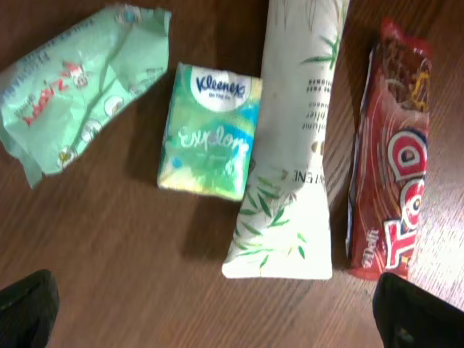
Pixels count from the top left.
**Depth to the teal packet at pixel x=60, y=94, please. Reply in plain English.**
Approximately 16.3 cm.

